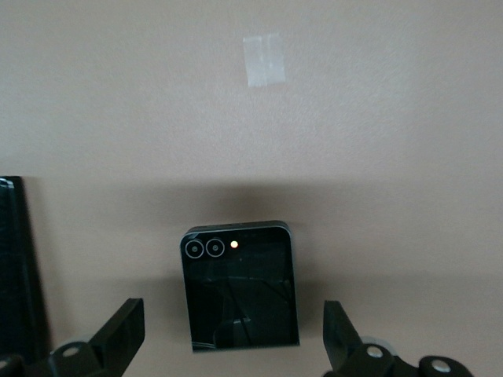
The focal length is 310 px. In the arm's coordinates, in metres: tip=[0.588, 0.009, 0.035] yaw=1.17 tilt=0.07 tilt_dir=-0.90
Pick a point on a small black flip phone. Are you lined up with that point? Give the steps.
Small black flip phone: pixel (240, 287)
Spot straight below the gripper: (238, 288)
Gap right in the image ≈ 0.002 m
Gap up in the image ≈ 0.001 m
Image right, in the arm's axes = (cos(yaw), sin(yaw)) = (cos(1.17), sin(1.17)) = (0.390, 0.921)
Image up, in the arm's axes = (-sin(yaw), cos(yaw)) = (-0.921, 0.390)
Move = gap right × image right + gap up × image up = 0.002 × (0.390, 0.921) + 0.001 × (-0.921, 0.390) = (0.000, 0.002) m
New position = tip + move = (0.588, 0.009) + (0.000, 0.002) = (0.588, 0.011) m
Distance to move = √(0.000² + 0.002²) = 0.002 m
Lined up (within 0.02 m)? 0.002 < 0.02, so yes
